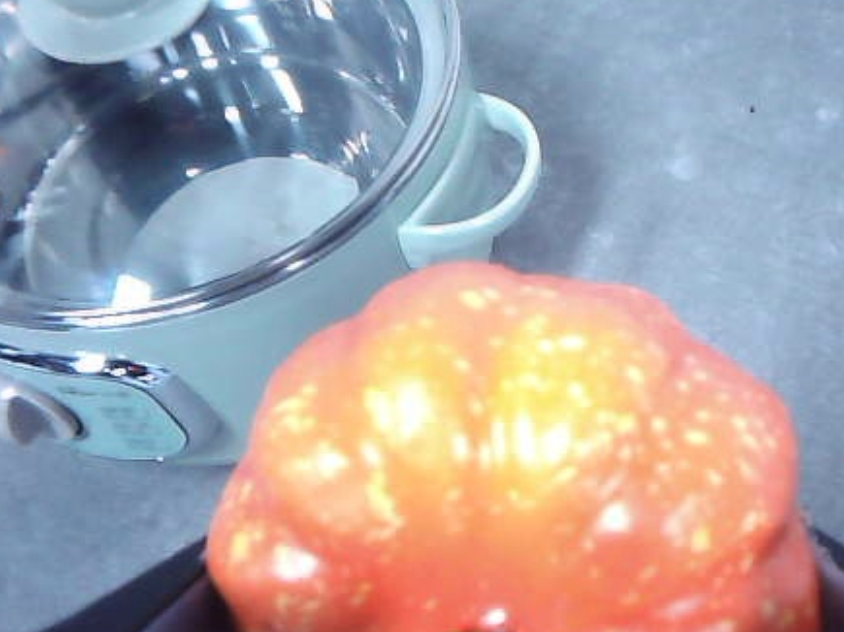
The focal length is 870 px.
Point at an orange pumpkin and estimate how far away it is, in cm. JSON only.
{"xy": [524, 475], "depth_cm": 9.4}
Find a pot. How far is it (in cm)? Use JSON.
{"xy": [96, 419], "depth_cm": 32.8}
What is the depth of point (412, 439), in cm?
9.6
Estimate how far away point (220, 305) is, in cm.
29.0
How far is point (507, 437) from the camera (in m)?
0.095
